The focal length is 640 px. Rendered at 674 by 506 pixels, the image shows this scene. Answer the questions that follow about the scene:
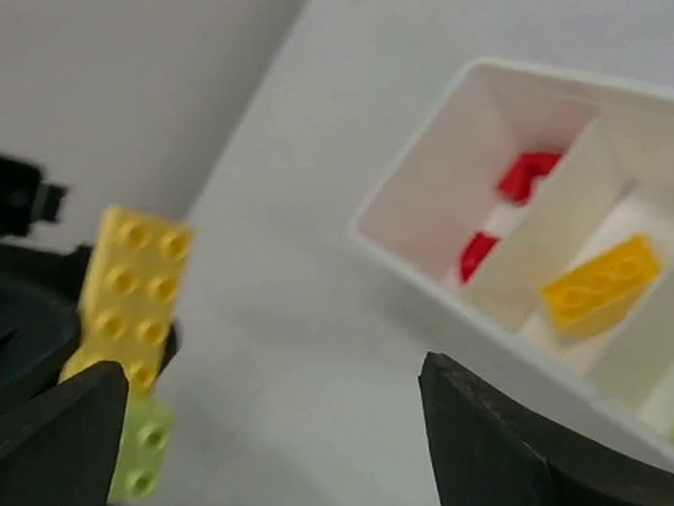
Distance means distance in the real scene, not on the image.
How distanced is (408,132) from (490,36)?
106mm

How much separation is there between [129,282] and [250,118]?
1.999ft

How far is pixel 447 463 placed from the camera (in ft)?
0.416

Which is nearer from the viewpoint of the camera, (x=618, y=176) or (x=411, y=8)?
(x=618, y=176)

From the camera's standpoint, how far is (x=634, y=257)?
13.83 inches

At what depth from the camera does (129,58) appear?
78.2cm

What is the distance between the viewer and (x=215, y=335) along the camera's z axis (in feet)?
2.031

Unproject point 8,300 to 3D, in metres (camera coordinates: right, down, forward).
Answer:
(-0.127, 0.018, 0.238)

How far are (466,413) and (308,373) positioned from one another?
1.322ft

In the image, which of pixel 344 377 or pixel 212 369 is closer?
pixel 344 377

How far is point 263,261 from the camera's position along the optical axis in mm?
625

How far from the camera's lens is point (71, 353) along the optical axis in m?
0.210

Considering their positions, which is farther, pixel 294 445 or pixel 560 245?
pixel 294 445

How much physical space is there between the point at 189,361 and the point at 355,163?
0.254m

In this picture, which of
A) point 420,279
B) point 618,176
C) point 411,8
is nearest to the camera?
point 420,279

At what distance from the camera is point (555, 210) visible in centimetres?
37.0

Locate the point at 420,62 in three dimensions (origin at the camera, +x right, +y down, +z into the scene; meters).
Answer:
(0.077, -0.179, 0.615)

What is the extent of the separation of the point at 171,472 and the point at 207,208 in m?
0.321

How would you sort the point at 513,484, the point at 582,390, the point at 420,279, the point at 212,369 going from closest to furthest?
the point at 513,484
the point at 582,390
the point at 420,279
the point at 212,369

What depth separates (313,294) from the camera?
55.3 cm

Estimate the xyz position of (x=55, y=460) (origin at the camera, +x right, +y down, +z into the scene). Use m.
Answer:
(-0.048, 0.035, 0.103)

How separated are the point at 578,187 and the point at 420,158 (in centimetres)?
9.8

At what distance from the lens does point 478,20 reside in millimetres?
588
